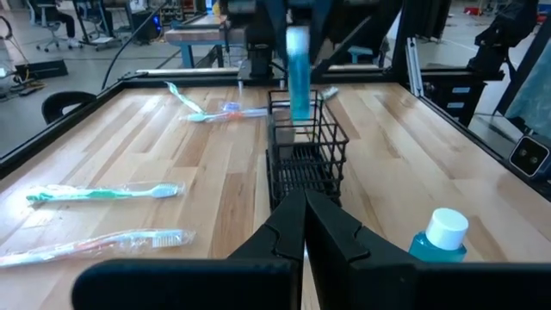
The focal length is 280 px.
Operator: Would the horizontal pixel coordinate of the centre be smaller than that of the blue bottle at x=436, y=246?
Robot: Yes.
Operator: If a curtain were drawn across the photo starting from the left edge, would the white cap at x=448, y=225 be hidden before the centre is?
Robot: No.
